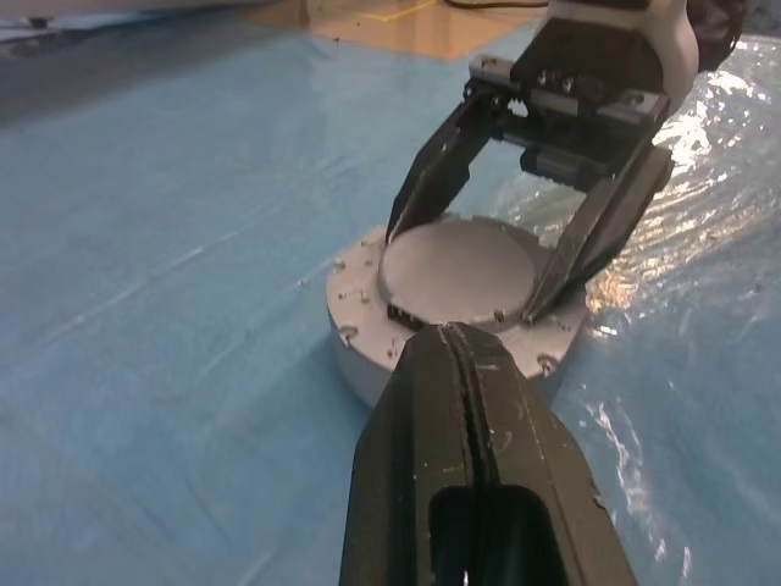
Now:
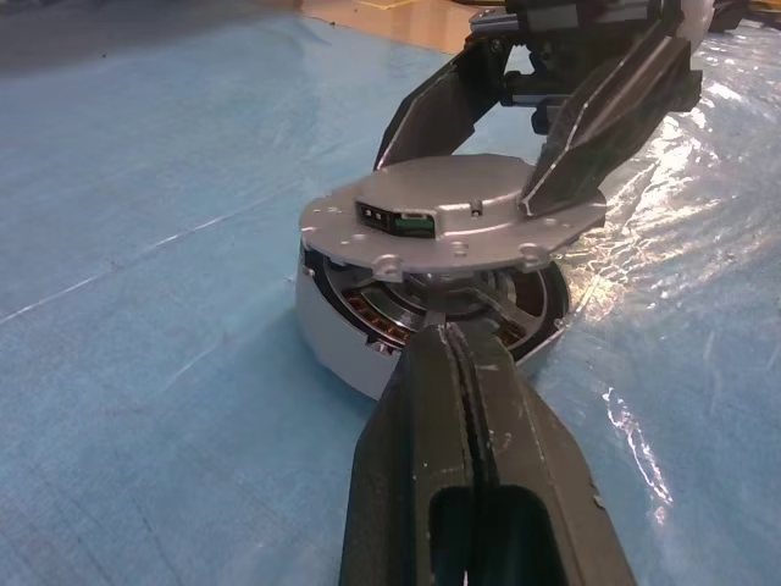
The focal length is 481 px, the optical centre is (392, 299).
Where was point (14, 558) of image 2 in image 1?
[88, 515]
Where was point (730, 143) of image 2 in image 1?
[722, 127]
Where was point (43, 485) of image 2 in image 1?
[105, 459]
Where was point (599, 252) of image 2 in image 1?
hidden
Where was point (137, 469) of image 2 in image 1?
[179, 444]
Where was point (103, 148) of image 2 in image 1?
[133, 173]
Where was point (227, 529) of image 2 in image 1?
[255, 489]
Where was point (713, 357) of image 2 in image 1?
[689, 331]
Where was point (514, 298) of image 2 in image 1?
moved
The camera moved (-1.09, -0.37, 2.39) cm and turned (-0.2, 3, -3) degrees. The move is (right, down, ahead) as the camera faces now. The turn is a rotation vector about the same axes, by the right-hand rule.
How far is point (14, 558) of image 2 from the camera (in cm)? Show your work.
In image 1: (88, 515)
Lens distortion: too large to triangulate
Estimated depth ≈ 12.1 cm
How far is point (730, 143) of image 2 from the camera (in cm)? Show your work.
In image 1: (722, 127)
Lens distortion: small
Corrected for the turn = (722, 127) rotated by (0.2, -3, 3) degrees = (695, 147)
Shift in x = 695 - 730 = -35 px
Pixels from centre = 695 - 392 = 303 px
Depth = (focal length × move right - pixels from centre × move ahead) / shift = (481 × (-1.09) - 303 × 2.39) / (-35) = (-524.29 - 724.17) / (-35) = -1248.46 / (-35) = 35.7 cm
